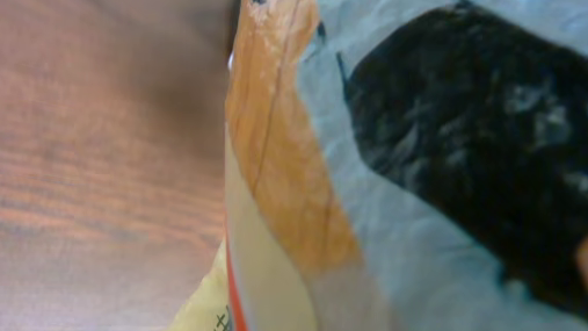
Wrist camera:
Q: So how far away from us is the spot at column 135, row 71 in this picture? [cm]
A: around 39.5cm
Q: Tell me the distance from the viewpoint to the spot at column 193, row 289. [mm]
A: around 383mm
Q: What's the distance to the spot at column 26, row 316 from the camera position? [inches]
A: around 12.6in
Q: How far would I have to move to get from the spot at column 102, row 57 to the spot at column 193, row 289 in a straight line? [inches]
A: around 10.0in
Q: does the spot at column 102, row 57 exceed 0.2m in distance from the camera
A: yes
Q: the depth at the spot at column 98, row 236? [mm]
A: around 354mm
